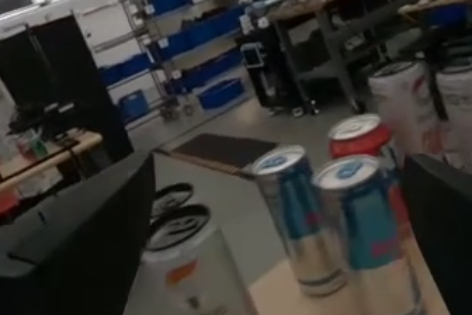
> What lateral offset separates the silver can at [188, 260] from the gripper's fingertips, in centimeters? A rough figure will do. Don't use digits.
Left five centimetres
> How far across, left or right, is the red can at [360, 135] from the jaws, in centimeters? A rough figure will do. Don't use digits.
Right ten centimetres
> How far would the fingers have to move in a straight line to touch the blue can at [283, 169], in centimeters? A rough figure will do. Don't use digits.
Thirty centimetres
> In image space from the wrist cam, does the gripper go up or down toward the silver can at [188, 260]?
Down
